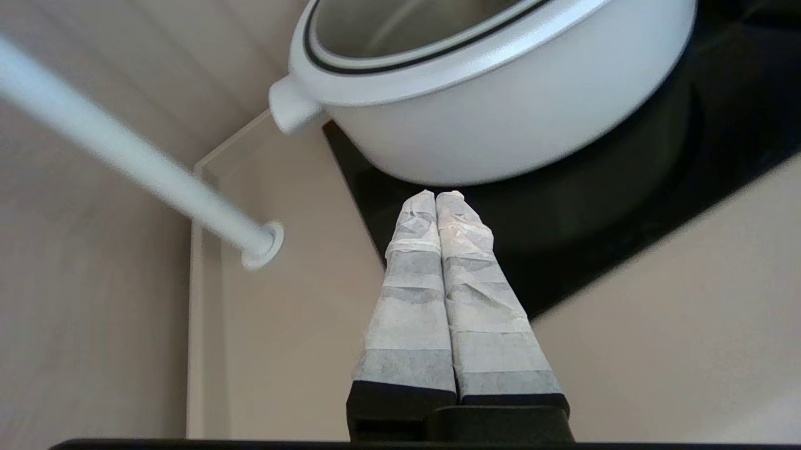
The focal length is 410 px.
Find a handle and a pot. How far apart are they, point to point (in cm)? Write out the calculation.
Handle: pixel (293, 107), depth ≈ 36.4 cm
Pot: pixel (468, 100), depth ≈ 25.6 cm
Offset across the image ≈ 14.2 cm
Depth offset = 36.4 - 25.6 = 10.8 cm
Total distance = √(offset across the image² + depth offset²) = √(14.2² + 10.8²) = 17.8 cm
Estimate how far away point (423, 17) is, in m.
0.45
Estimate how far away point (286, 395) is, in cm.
31.4
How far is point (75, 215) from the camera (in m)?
0.38
